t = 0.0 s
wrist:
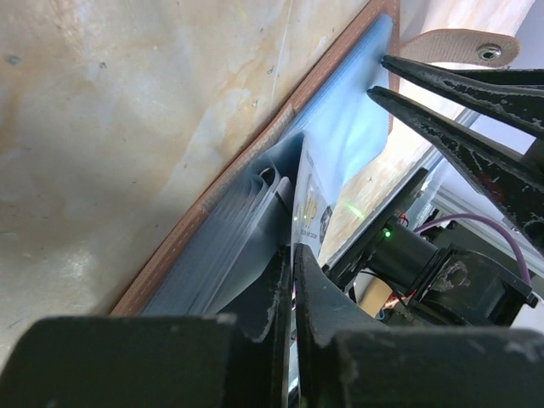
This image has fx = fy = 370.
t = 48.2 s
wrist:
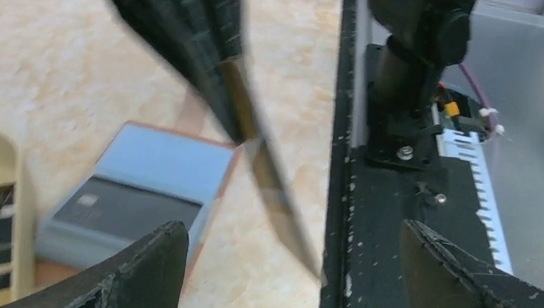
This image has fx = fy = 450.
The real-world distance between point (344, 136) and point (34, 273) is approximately 27.6 centimeters.
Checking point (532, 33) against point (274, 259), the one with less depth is point (274, 259).
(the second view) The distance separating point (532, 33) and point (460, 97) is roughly 23.4 centimeters.
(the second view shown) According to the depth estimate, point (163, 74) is 45.7 centimeters from the camera.
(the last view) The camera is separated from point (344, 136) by 42.4 centimeters.
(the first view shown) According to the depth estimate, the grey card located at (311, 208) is 15.6 centimeters from the camera.
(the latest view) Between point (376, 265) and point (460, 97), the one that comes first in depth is point (376, 265).
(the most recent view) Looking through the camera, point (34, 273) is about 28.5 centimeters away.
